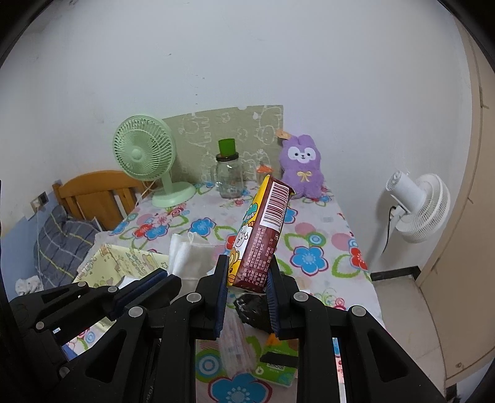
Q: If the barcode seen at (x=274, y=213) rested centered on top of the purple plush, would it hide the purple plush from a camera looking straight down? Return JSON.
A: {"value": "no"}
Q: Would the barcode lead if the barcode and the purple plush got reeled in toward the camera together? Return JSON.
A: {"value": "yes"}
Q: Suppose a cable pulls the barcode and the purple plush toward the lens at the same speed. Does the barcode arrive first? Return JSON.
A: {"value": "yes"}
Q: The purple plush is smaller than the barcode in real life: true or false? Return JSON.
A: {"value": "false"}
